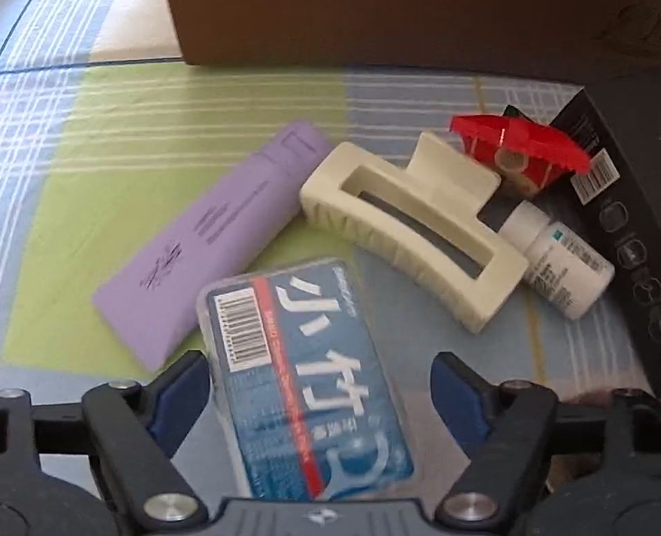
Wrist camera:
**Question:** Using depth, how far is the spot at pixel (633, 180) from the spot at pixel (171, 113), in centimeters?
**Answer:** Roughly 21.1 cm.

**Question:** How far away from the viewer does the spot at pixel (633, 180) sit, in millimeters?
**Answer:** Roughly 161 mm.

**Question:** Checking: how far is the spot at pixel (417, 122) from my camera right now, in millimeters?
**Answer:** Roughly 240 mm.

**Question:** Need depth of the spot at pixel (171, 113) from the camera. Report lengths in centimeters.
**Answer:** Roughly 24.0 cm.

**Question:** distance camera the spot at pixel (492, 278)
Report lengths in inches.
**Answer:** Roughly 6.9 in.

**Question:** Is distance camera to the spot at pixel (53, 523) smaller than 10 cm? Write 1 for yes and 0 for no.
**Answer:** 1

